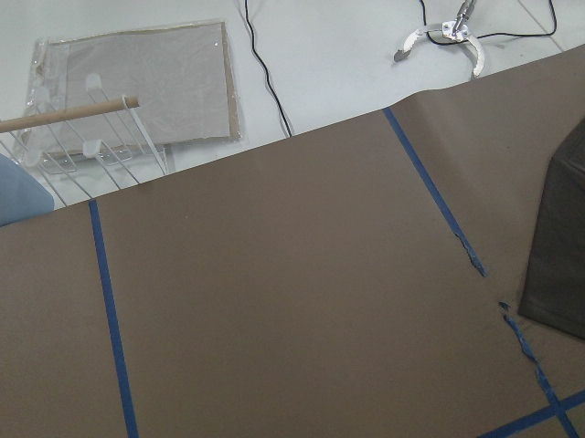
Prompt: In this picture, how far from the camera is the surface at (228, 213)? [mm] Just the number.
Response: 521

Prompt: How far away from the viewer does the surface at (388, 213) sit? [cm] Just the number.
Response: 51.6

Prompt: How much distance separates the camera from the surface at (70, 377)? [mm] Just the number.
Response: 444

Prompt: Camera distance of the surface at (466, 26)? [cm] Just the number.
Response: 75.8

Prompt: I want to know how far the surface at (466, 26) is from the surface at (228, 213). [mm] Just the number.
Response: 569

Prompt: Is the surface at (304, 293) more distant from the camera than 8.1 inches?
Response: yep

